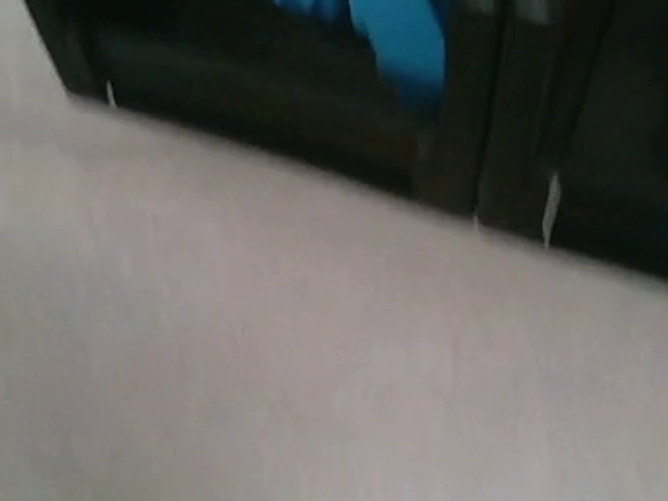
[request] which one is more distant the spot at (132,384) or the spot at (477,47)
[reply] the spot at (132,384)
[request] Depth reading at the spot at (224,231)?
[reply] approx. 236 millimetres
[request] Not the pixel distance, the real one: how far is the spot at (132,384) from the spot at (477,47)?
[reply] approx. 162 millimetres
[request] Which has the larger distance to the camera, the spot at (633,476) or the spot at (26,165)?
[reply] the spot at (26,165)
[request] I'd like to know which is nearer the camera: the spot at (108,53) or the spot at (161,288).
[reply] the spot at (108,53)
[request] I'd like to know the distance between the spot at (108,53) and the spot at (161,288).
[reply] approx. 77 millimetres
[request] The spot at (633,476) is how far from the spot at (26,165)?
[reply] approx. 211 millimetres
